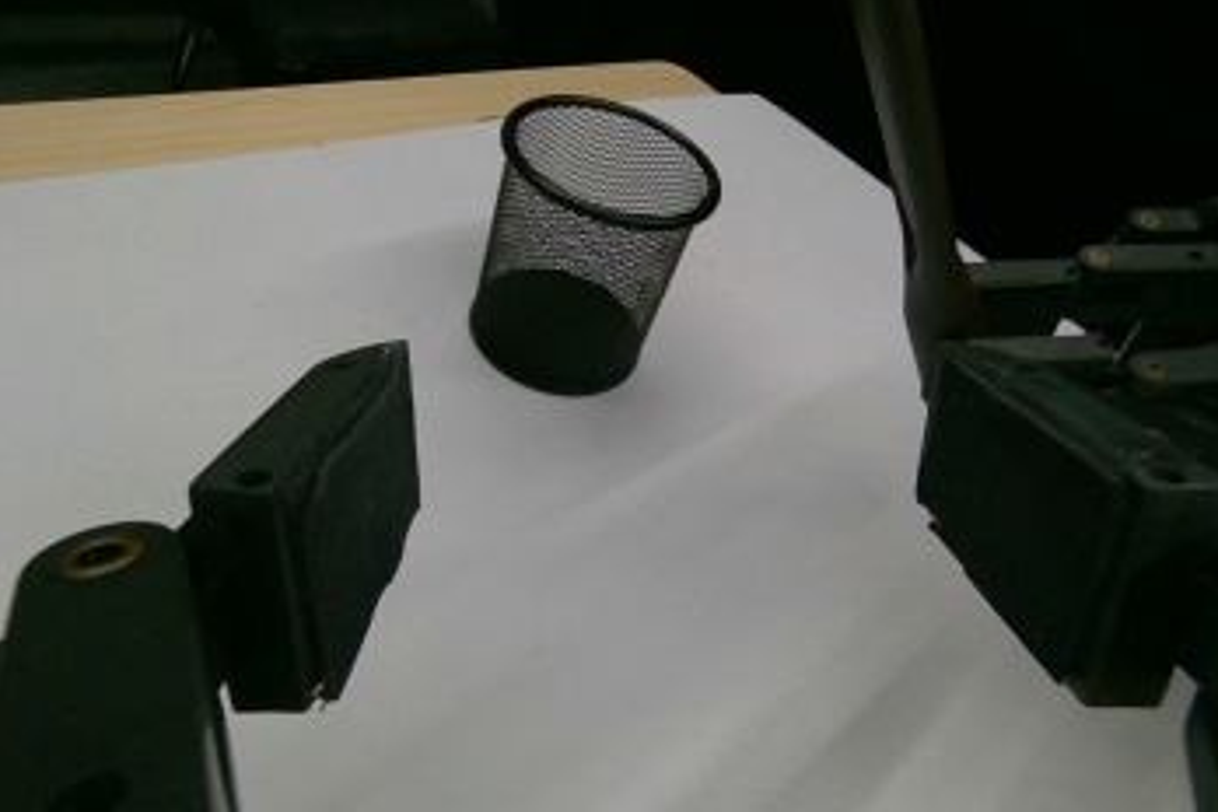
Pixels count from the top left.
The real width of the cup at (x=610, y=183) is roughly 0.076 metres.
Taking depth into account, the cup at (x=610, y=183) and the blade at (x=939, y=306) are 0.202 metres apart.
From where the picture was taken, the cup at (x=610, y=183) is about 0.349 metres away.
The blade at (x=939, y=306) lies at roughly 0.180 metres from the camera.
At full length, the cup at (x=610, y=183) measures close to 0.128 metres.
